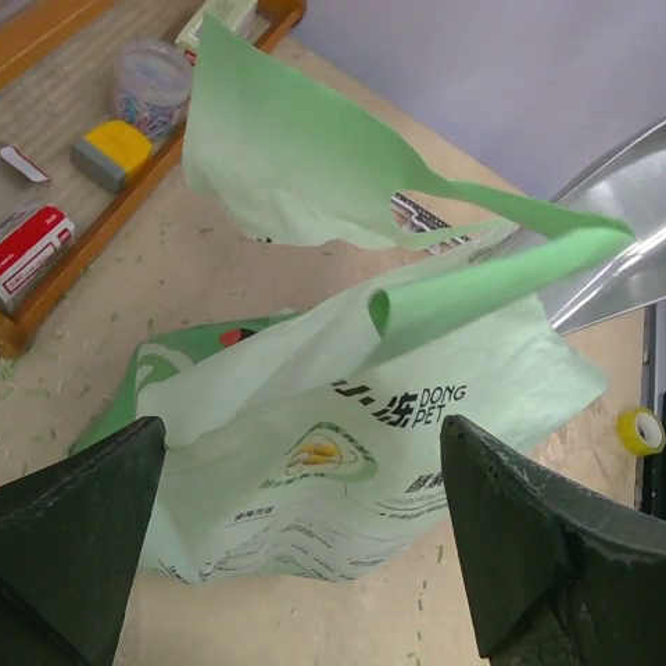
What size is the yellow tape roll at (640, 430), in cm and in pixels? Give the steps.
Physical size ≈ 4.5 cm
Opposite edges: (633, 409), (648, 454)
Apparent size = √((648 - 633)² + (454 - 409)²) = 47 px
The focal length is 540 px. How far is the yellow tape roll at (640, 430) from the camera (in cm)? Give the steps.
Depth = focal length · physical size / apparent size = 540 · 4.5 / 47 = 51.7 cm
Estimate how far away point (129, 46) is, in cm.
42.7
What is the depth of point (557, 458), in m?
0.497
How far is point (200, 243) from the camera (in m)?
0.440
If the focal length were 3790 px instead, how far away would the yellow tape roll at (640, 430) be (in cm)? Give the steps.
Depth = focal length · physical size / apparent size = 3790 · 4.5 / 47 = 362.9 cm
